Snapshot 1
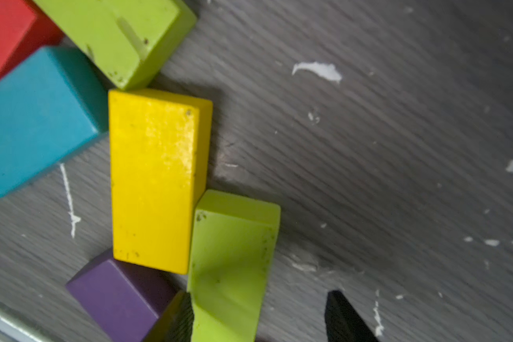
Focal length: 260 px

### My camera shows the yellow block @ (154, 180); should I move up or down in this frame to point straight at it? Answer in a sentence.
The gripper should go up.

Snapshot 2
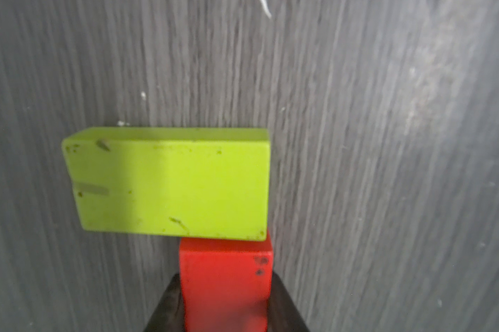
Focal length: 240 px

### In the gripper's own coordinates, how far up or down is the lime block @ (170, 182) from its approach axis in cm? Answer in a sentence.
It's 5.1 centimeters up.

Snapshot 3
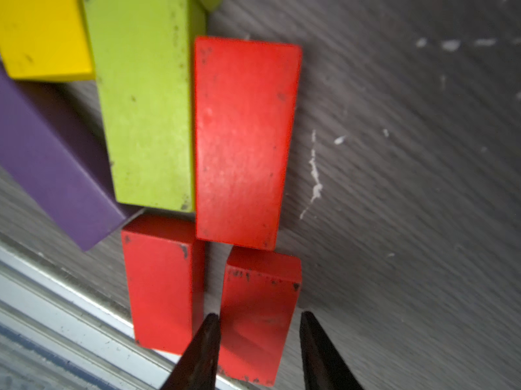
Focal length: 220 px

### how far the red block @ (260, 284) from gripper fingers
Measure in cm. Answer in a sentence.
It measures 2.3 centimeters.

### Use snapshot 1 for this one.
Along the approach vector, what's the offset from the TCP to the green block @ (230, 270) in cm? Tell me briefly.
About 0.6 centimeters along the axis.

